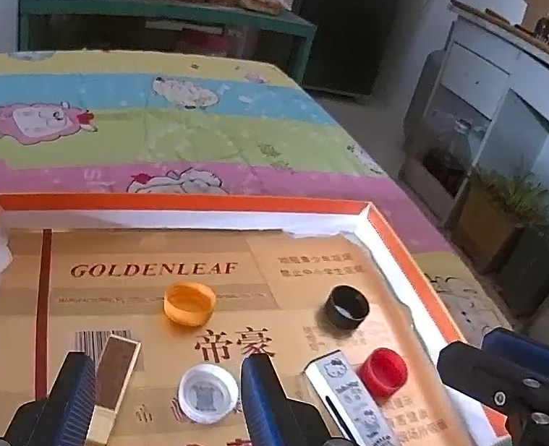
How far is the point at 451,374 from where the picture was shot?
17.2 centimetres

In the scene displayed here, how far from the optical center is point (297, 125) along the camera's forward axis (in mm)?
568

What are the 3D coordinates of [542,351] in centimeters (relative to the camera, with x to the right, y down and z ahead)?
(12.5, 5.4, 17.1)

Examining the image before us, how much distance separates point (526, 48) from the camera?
1.152 meters

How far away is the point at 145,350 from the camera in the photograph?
0.763 feet

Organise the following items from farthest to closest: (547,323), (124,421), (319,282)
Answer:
(547,323) → (319,282) → (124,421)

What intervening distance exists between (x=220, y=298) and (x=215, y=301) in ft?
0.065

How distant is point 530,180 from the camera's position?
4.674 feet

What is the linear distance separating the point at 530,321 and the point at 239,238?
125.2 cm

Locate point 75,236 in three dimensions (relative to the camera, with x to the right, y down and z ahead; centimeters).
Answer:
(-14.0, 0.9, 29.4)

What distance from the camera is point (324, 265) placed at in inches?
13.63

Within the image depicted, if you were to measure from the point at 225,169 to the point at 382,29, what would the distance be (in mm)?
2224

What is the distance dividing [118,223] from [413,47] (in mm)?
2396

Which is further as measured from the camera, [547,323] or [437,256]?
[547,323]

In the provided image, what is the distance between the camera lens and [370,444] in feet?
0.716

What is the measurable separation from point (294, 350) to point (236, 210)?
0.120 meters

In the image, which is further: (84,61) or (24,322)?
(84,61)

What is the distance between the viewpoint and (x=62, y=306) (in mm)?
235

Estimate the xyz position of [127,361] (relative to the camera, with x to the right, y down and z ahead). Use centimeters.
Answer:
(-7.1, 6.9, 20.5)

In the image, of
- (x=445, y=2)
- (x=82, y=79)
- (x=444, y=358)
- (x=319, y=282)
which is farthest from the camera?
(x=445, y=2)

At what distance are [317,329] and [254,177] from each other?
0.187 meters

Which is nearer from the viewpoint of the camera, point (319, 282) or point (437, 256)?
point (319, 282)

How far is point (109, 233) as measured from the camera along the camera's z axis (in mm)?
305
